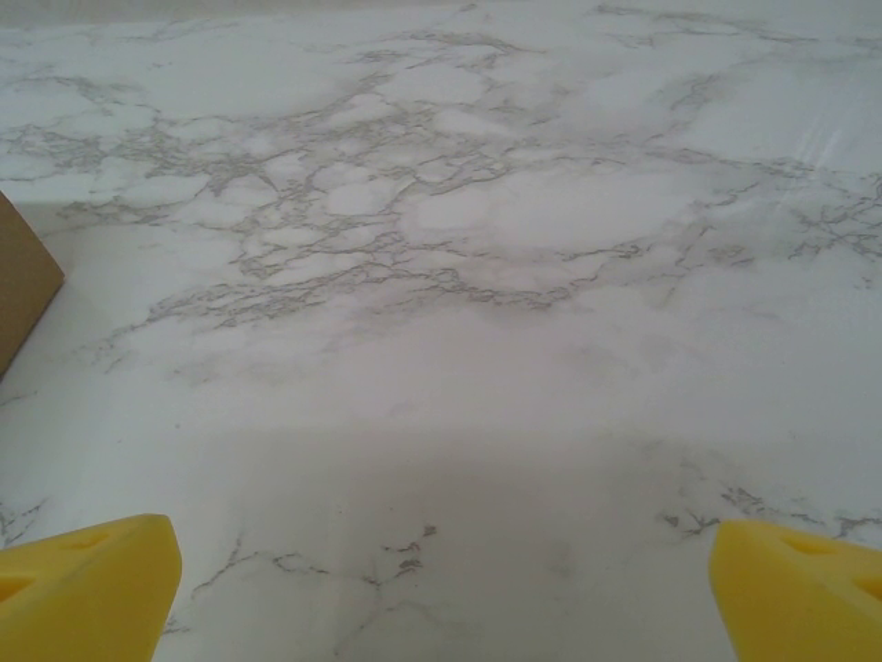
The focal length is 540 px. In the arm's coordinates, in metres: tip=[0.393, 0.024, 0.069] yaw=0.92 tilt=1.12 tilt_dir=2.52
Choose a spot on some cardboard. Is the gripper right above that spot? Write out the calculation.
Cardboard: at (32, 276)
Spot straight below the gripper: (457, 620)
Gap right in the image ≈ -0.157 m
Gap up in the image ≈ 0.114 m
Image right, in the arm's axes = (cos(yaw), sin(yaw)) = (cos(0.92), sin(0.92)) = (0.606, 0.796)
Image up, in the arm's axes = (-sin(yaw), cos(yaw)) = (-0.796, 0.606)
Move = gap right * image right + gap up * image up = -0.157 * (0.606, 0.796) + 0.114 * (-0.796, 0.606) = (-0.186, -0.056) m
Goal = tip + move = (0.393, 0.024) + (-0.186, -0.056) = (0.207, -0.032) m
Length of the move = sqrt((-0.186)^2 + (-0.056)^2) = 0.194 m
Lined up (within 0.02 m)? 0.194 >= 0.02, so no
